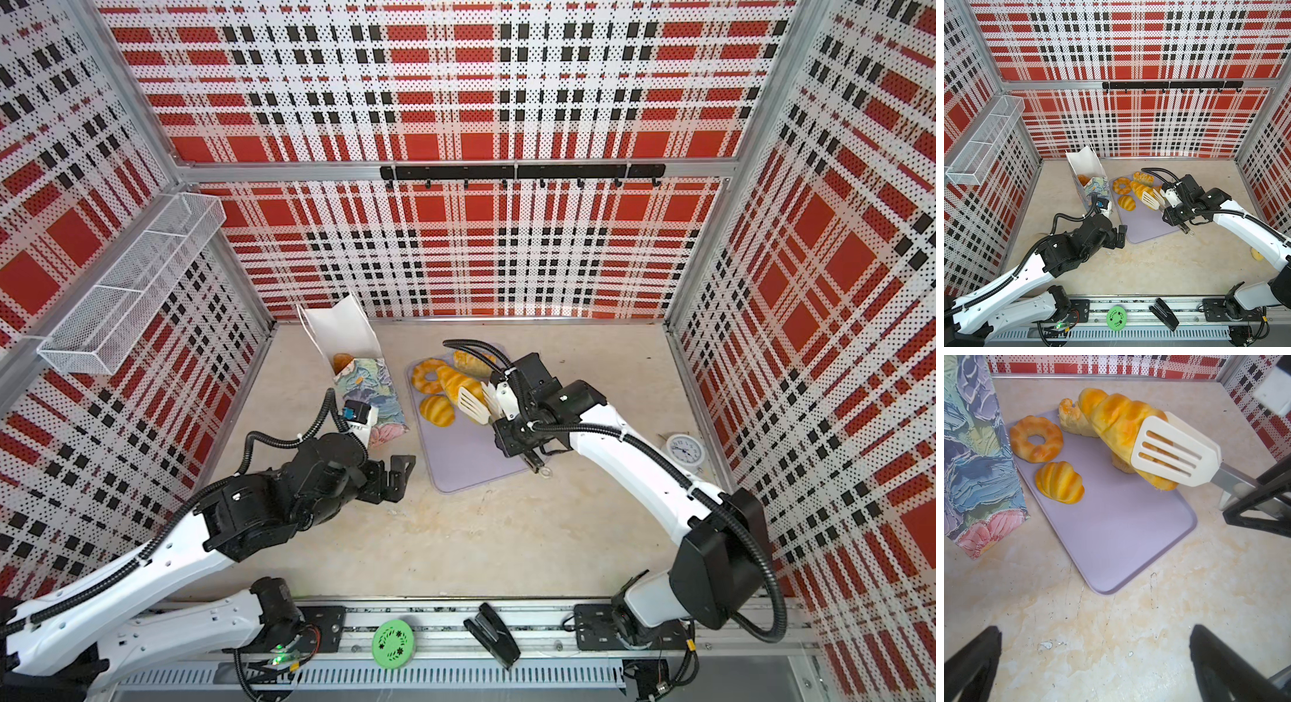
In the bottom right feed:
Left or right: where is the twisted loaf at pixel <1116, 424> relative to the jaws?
right
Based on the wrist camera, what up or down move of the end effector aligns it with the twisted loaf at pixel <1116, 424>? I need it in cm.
up: 8.6 cm
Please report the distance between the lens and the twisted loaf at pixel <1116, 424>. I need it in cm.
approx. 21.2 cm
